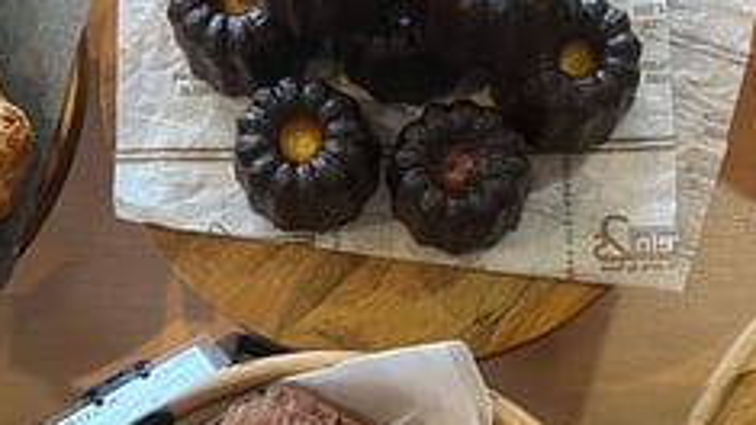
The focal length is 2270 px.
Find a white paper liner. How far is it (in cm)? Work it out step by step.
Location: (564, 194)
Opposite edges: (120, 66), (731, 111)
Size in the image = √((731 - 120)² + (111 - 66)²) = 613 px
Actual size ≈ 26.4 cm
Depth = focal length · actual size / size in the image = 2270 · 26.4 / 613 = 97.8 cm
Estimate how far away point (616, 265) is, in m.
0.947
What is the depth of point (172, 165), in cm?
97.5
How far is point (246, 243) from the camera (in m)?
0.962
